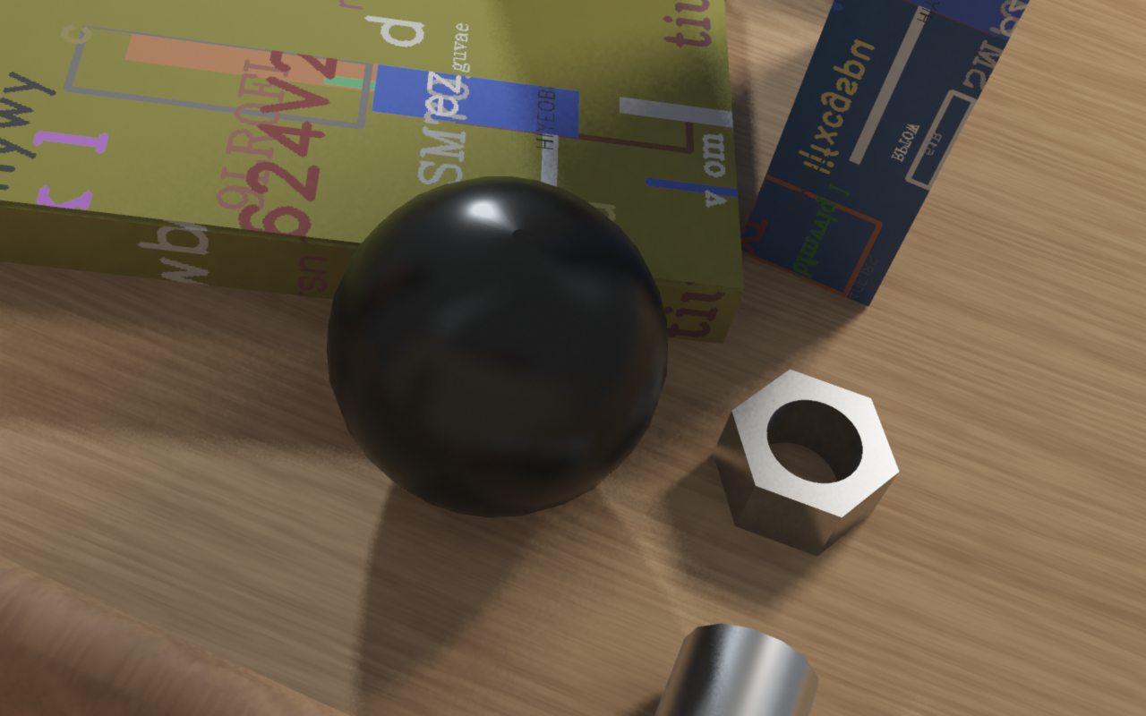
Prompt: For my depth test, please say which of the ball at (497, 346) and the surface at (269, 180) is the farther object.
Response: the surface at (269, 180)

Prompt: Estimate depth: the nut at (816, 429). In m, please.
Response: 0.327 m

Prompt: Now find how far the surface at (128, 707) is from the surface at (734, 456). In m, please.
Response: 0.132 m

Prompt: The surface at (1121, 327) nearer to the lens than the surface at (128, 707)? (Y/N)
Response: N

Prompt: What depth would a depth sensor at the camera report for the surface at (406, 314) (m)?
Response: 0.264 m

